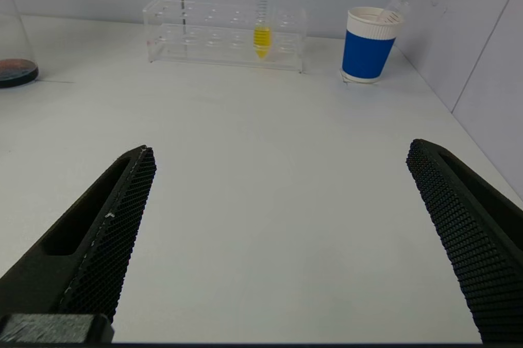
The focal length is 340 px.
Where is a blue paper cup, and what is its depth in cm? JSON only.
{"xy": [370, 37], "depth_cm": 45.1}
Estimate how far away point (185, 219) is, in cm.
27.4
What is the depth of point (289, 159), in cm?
34.5
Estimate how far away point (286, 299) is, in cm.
22.5
